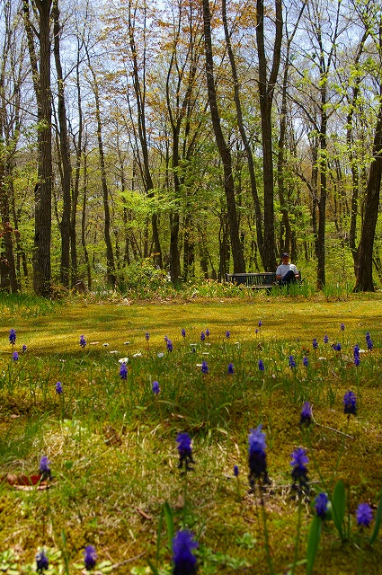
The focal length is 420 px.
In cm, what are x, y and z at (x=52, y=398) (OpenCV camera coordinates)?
(-81, 65, 242)

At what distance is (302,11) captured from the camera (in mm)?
18047

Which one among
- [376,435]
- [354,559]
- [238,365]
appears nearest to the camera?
[354,559]

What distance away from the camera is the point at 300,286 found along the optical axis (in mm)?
9844

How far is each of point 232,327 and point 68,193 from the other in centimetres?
1583

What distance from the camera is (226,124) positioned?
2281 centimetres

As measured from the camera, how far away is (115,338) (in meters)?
4.37

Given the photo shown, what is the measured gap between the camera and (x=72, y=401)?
2.38 metres

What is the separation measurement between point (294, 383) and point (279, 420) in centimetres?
43

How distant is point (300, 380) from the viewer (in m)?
2.60

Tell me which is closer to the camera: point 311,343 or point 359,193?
point 311,343

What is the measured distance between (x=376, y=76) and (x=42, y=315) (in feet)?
29.8

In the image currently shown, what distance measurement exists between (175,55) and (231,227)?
11.0 meters

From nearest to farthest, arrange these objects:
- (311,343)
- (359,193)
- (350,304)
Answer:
(311,343) → (350,304) → (359,193)

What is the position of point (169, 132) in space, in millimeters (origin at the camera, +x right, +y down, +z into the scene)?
(-1292, -9287, 24891)

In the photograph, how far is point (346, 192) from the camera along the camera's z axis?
107ft

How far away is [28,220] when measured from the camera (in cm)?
2603

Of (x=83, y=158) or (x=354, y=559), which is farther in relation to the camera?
(x=83, y=158)

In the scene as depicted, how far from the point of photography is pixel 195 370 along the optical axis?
111 inches

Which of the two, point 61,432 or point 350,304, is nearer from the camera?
point 61,432

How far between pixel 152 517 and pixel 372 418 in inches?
49.3

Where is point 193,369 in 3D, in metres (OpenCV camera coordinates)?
(0.02, 0.56, 2.85)

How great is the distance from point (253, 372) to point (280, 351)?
530mm
